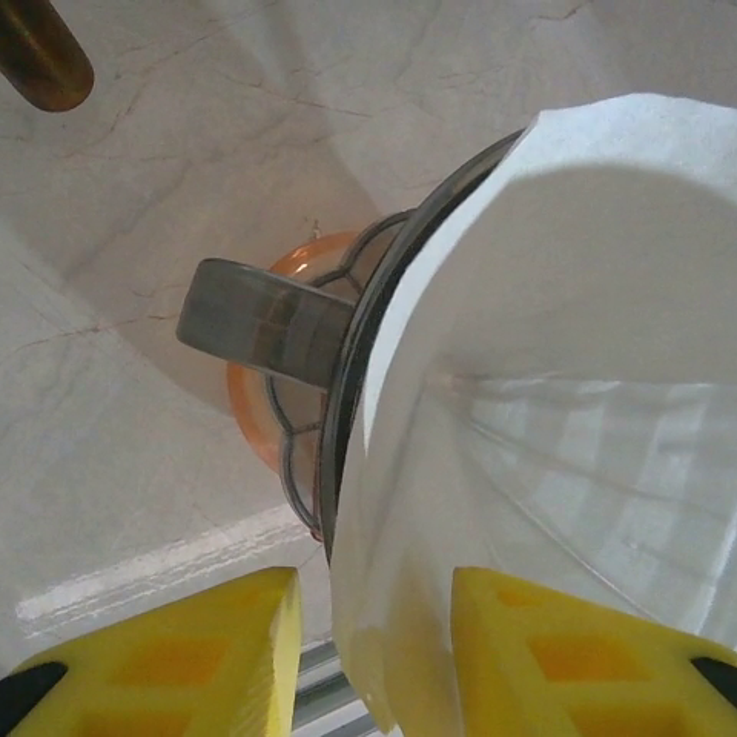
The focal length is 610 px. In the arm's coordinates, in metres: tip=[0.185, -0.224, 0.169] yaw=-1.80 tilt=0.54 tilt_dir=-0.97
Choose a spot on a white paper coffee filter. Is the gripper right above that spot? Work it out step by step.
White paper coffee filter: at (627, 261)
Where the gripper would land: (376, 598)
Error right in the picture: about 0.047 m
Error up in the picture: about 0.053 m
Picture right, in the arm's axes = (cos(yaw), sin(yaw)) = (cos(-1.80), sin(-1.80)) = (-0.227, -0.974)
Picture up, in the arm's axes = (-sin(yaw), cos(yaw)) = (0.974, -0.227)
Move = error right * picture right + error up * picture up = 0.047 * (-0.227, -0.974) + 0.053 * (0.974, -0.227) = (0.041, -0.058) m
Goal = tip + move = (0.185, -0.224) + (0.041, -0.058) = (0.226, -0.282) m
Length of the move = sqrt(0.041^2 + (-0.058)^2) = 0.071 m
Lined up (within 0.02 m)? 0.071 >= 0.02, so no
